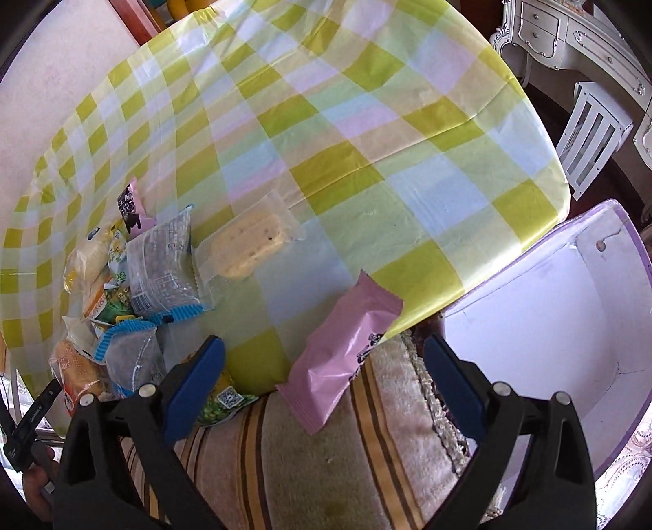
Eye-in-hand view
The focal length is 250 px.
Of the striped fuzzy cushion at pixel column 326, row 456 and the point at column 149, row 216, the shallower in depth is the striped fuzzy cushion at pixel column 326, row 456.
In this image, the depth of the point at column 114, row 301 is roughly 5.7 inches.
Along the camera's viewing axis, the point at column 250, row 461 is 3.9 inches out.
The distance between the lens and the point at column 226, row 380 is 5.4 inches.
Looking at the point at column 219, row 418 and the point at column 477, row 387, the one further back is the point at column 219, row 418.
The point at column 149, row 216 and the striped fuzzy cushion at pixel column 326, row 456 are 10.9 inches apart.
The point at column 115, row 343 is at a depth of 5.1 inches.
